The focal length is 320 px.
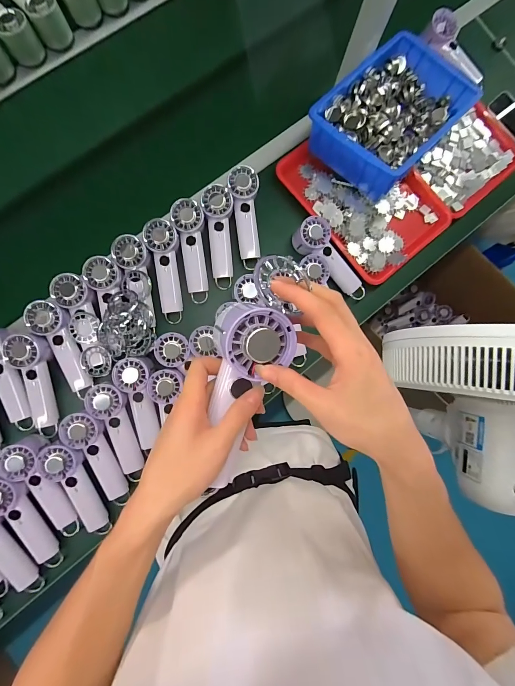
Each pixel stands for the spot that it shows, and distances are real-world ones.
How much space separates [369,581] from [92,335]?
1.846 feet

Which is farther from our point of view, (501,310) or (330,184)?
(501,310)

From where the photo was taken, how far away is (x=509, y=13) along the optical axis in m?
0.84

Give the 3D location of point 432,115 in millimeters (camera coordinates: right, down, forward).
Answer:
(366, -476, 664)

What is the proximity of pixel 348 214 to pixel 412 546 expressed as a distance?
584 mm

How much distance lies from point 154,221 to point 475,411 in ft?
2.00

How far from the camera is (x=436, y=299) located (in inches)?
53.12

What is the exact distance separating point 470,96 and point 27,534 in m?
1.16

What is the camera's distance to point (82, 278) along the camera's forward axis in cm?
57.8

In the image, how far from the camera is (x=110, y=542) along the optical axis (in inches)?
9.82

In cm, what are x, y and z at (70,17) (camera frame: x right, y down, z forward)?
(-40.2, -70.0, 68.3)

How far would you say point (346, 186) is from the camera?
2.192ft

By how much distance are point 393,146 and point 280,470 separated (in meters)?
0.62

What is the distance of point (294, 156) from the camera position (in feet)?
2.26

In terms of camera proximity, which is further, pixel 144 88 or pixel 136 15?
pixel 144 88

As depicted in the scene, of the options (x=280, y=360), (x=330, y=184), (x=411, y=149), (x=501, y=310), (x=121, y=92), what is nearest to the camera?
(x=280, y=360)

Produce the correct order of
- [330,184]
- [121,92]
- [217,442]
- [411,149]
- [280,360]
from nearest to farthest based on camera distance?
[217,442] → [280,360] → [411,149] → [330,184] → [121,92]

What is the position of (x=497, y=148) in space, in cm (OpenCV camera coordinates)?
(55.3, -44.8, 73.2)

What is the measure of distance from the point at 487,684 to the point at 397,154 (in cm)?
71.2

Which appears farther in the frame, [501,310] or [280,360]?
[501,310]

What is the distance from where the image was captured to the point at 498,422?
0.42 m

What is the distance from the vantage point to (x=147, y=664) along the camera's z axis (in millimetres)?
224

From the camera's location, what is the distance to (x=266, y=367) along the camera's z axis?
26.6 cm
